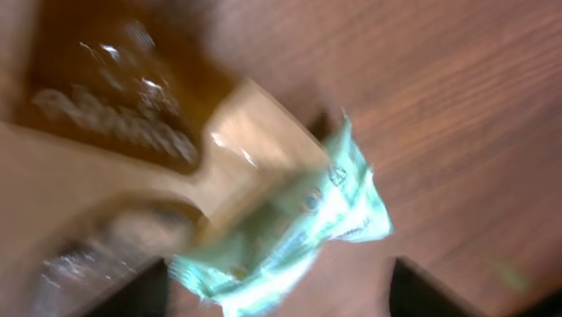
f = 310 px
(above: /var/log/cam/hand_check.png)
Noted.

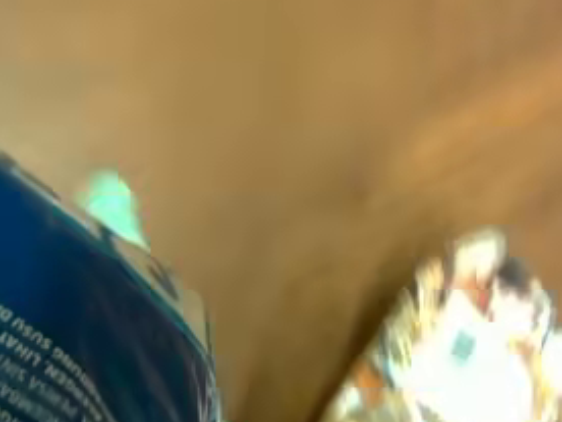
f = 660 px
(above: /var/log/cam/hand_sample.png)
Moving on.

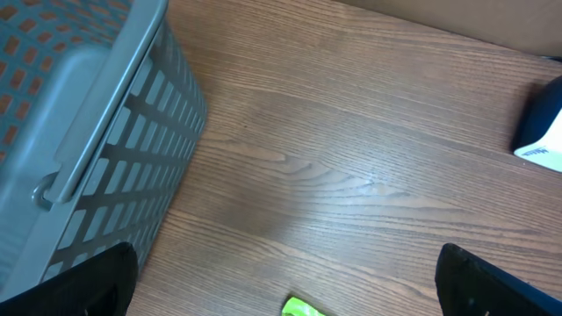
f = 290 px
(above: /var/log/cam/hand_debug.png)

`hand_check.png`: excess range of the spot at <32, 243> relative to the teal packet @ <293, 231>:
1.0 inches
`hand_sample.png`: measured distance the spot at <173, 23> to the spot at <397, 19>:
4.5 inches
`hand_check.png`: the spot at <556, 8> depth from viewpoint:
7.3 inches
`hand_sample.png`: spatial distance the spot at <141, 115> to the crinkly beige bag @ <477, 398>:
7.3 inches
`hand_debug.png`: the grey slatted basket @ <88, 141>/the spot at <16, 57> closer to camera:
the grey slatted basket @ <88, 141>
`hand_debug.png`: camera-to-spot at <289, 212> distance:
16.3 inches
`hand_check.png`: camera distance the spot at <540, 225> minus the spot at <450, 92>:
4.0 inches
